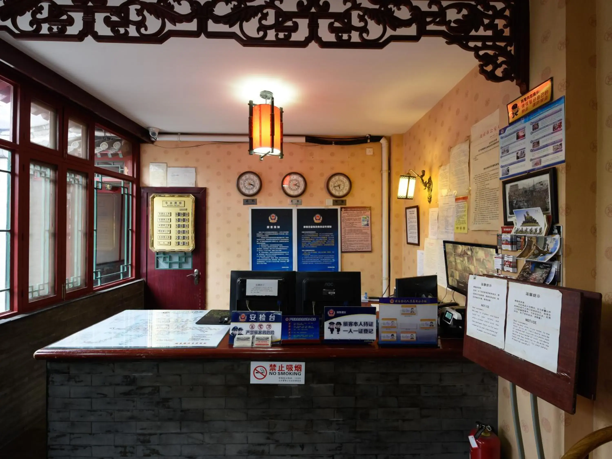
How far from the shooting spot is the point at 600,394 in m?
1.45

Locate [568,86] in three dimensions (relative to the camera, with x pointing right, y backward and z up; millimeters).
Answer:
(1207, -1524, 656)

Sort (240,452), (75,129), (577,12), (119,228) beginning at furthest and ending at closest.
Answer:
(119,228) → (75,129) → (240,452) → (577,12)

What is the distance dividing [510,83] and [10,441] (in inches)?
173

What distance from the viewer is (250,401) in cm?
195

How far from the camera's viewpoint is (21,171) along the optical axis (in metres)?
2.75

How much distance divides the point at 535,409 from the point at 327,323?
3.43 ft

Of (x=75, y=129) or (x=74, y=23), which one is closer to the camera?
(x=74, y=23)

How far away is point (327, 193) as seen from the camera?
4.69 metres

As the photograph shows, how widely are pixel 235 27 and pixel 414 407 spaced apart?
276 cm

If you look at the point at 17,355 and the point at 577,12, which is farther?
the point at 17,355

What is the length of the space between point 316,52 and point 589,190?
1.94 meters

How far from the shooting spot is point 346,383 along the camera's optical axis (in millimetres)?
1965

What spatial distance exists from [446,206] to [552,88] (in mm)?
1623

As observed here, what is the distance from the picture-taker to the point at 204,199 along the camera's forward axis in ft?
15.3

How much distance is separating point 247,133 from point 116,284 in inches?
103

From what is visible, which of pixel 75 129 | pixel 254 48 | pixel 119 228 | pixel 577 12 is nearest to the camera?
pixel 577 12

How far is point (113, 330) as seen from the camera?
7.43 ft

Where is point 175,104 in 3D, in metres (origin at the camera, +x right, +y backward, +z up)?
(-1.40, -3.58, 1.34)

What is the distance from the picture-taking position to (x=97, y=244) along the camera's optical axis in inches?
151

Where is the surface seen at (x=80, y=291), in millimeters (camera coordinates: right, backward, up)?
(-2340, -3451, -648)

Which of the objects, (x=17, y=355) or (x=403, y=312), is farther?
(x=17, y=355)

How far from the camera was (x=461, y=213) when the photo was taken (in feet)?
9.36
